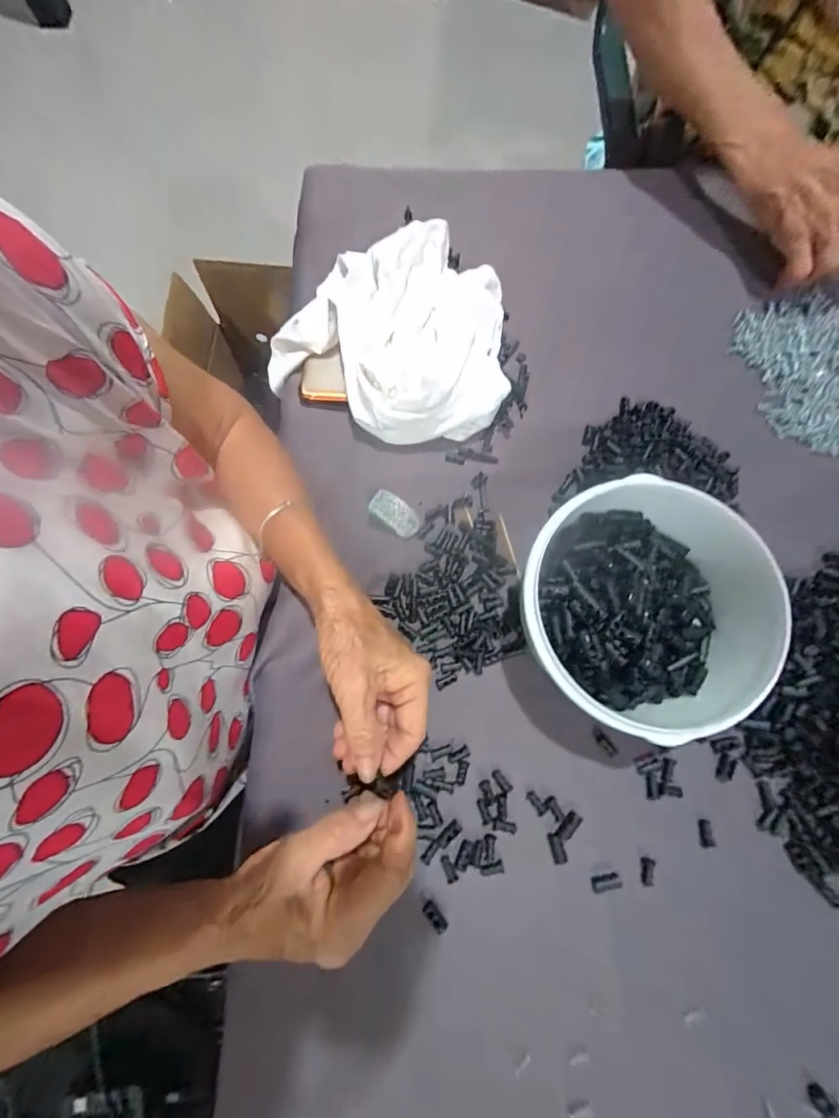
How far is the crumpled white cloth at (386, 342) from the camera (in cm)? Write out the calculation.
Edge pixels: (270, 342), (501, 340)
Real size: about 19.7 cm
Apparent size = sqrt((501 - 270)^2 + (342 - 340)^2) = 231 px
Focal length: about 420 px
Distance from the camera = focal length * real size / apparent size = 420 * 19.7 / 231 = 35.8 cm
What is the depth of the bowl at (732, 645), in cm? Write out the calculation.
Edge pixels: (655, 477), (655, 745)
Real size: about 19.0 cm
Apparent size = 745 - 477 = 268 px
Distance from the camera = focal length * real size / apparent size = 420 * 19.0 / 268 = 29.8 cm
